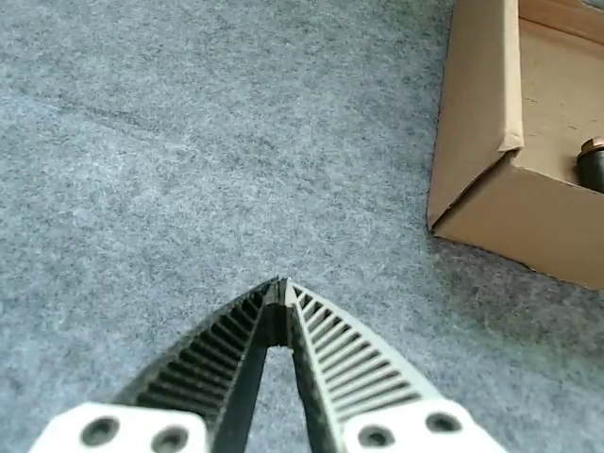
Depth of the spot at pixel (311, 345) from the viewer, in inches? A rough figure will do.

About 4 in from the camera.

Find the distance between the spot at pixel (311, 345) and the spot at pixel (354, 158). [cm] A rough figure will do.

Around 12 cm.

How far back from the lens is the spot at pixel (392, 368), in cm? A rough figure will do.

Somewhere near 9 cm.

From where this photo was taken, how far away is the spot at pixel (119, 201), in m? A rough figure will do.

About 0.17 m from the camera.

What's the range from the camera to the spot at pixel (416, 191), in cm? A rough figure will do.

Approximately 20 cm.

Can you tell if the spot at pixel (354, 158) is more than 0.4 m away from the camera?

No.

